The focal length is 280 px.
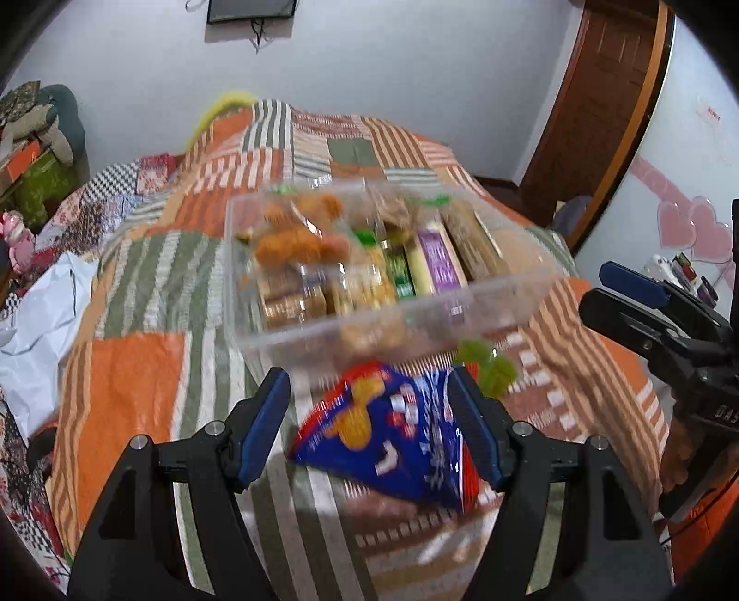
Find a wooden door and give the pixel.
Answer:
(601, 116)

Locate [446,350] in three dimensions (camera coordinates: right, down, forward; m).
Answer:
(0.061, 0.041, 0.221)

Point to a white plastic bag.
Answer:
[42, 324]

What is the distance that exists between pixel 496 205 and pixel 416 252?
0.38 meters

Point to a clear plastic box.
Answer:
(462,296)

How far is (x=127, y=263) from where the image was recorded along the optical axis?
22.0 centimetres

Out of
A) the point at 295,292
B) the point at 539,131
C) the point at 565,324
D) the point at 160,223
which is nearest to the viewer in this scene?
the point at 295,292

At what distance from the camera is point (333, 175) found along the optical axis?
1.630ft

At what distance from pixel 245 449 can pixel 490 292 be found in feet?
0.54

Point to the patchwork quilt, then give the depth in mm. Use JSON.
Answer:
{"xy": [139, 379], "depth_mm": 161}

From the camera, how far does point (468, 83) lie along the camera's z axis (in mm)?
1294

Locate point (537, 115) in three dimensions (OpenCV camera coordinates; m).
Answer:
(1.292, -1.415, 1.577)

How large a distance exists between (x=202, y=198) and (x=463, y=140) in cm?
181.3

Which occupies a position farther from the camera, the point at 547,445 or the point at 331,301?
the point at 331,301

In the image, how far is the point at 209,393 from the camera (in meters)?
0.17

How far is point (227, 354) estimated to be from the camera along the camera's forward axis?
0.20 m

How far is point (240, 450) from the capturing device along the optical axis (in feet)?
0.21

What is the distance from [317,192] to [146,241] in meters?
0.22

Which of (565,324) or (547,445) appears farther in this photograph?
(565,324)

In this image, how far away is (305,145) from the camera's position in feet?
1.65

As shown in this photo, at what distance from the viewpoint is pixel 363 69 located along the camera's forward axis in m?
1.11

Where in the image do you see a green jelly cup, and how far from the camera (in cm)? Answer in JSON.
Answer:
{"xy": [492, 365], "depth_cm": 18.9}

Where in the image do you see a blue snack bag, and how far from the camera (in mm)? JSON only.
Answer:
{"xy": [393, 430], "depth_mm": 128}
